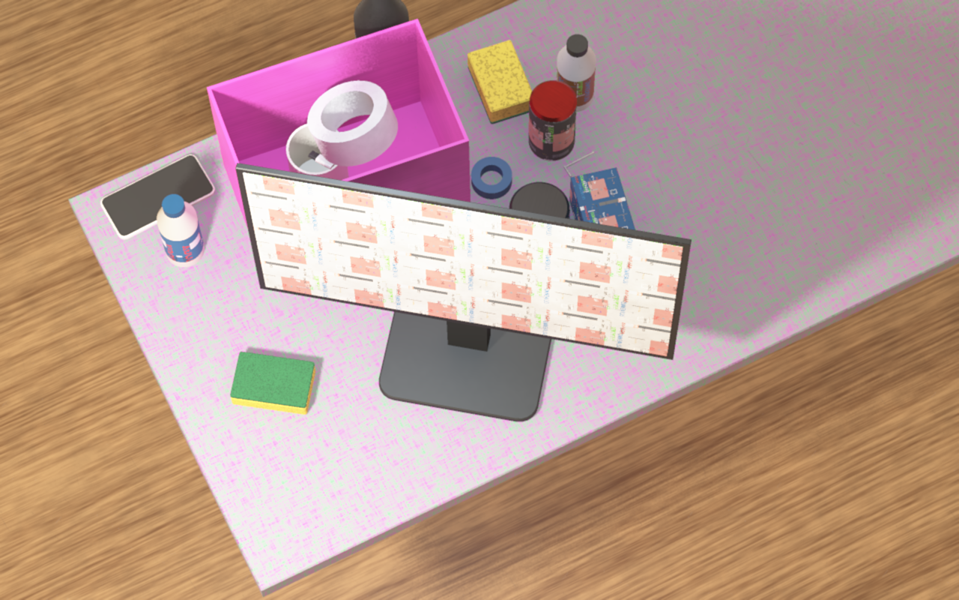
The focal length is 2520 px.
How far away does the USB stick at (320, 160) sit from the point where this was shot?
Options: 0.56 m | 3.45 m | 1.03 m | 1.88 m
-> 3.45 m
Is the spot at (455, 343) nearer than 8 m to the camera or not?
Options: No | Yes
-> Yes
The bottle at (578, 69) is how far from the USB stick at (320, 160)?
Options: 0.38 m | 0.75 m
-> 0.38 m
